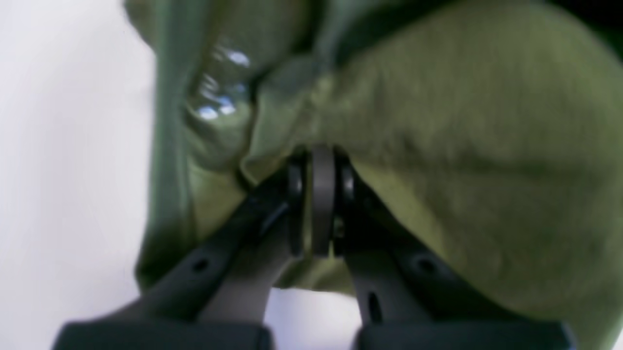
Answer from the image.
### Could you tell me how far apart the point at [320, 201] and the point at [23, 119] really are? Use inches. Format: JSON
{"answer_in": 10.5}

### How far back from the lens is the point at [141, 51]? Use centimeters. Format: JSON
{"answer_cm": 16.8}

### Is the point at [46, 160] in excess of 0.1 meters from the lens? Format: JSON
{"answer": true}

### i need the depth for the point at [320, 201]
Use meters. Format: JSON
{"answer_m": 0.091}

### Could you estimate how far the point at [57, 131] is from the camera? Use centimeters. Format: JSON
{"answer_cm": 19.4}

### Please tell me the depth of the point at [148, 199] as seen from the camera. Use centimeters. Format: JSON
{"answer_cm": 16.8}

